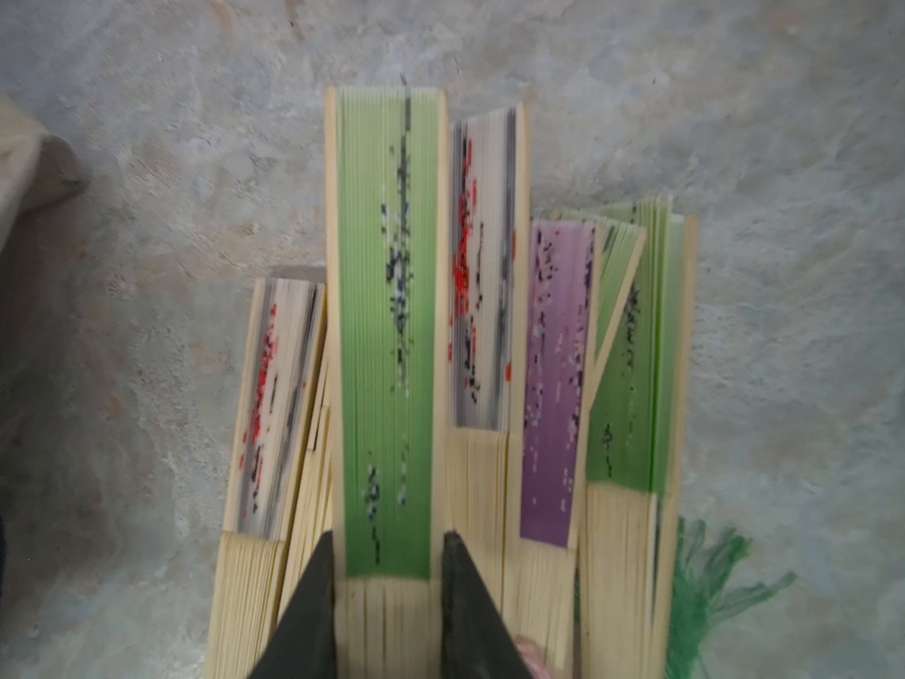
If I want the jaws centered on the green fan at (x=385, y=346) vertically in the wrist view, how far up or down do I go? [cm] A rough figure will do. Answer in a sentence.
On the wrist cam picture, the green fan at (x=385, y=346) is away from where the fingers aim, vertically, by 5 cm up.
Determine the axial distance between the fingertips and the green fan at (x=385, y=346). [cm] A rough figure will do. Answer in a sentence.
Along the tool axis, the green fan at (x=385, y=346) sits beyond the tool tip by 1 cm.
